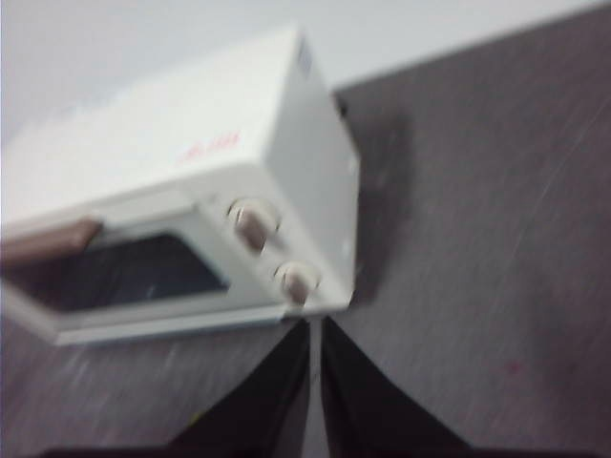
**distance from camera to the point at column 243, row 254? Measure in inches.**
The point at column 243, row 254 sits about 13.2 inches away.

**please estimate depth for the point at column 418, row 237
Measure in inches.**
17.3 inches from the camera.

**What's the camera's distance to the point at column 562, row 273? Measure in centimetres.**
It's about 35.6 centimetres away.

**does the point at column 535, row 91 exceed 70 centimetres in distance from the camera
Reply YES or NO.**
NO

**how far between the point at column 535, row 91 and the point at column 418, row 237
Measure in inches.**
Somewhere around 10.0 inches.

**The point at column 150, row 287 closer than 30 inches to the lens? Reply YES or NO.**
YES

